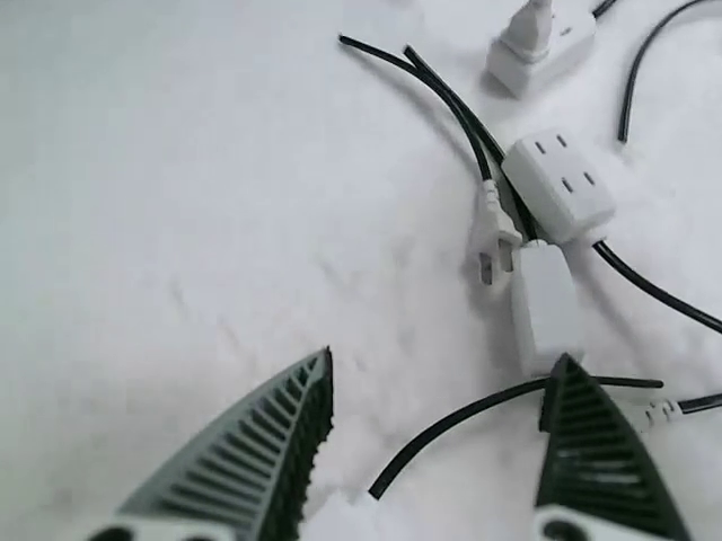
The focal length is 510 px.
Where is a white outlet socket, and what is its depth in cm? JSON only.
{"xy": [558, 186], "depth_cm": 20.2}
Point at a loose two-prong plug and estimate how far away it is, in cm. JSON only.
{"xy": [493, 232], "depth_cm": 21.0}
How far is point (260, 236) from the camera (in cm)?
22.5
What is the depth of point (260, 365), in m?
0.211
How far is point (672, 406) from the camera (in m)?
0.193
